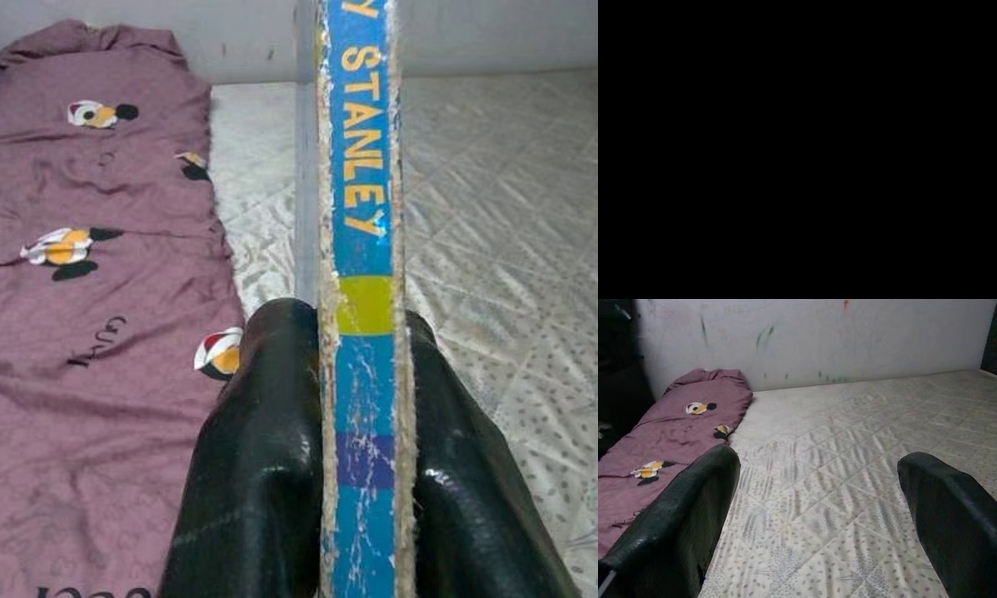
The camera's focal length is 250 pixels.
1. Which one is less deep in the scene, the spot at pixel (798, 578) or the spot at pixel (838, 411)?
The spot at pixel (798, 578) is nearer.
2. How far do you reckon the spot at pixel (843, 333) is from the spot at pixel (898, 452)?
I'd say 807 mm.
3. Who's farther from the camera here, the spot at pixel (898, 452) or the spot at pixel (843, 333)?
The farther one is the spot at pixel (843, 333).
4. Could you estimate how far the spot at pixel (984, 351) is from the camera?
It's roughly 1293 mm from the lens.
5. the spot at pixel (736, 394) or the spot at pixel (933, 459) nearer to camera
It looks like the spot at pixel (933, 459) is nearer.
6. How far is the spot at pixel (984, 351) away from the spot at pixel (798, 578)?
~1459 mm
